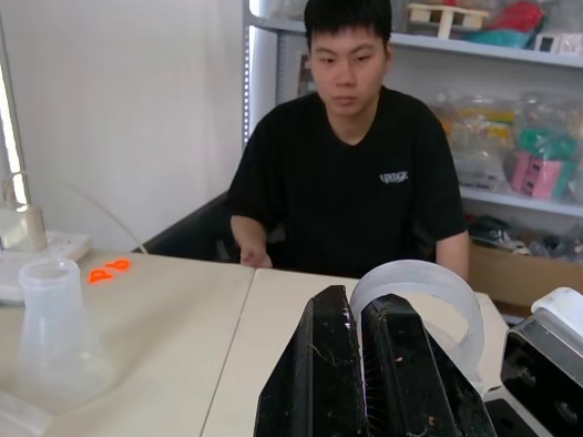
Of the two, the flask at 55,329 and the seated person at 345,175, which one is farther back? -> The seated person, I'd say.
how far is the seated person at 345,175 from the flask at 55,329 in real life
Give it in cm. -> I get 70.0 cm.
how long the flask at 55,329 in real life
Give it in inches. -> Maybe 5.6 in.
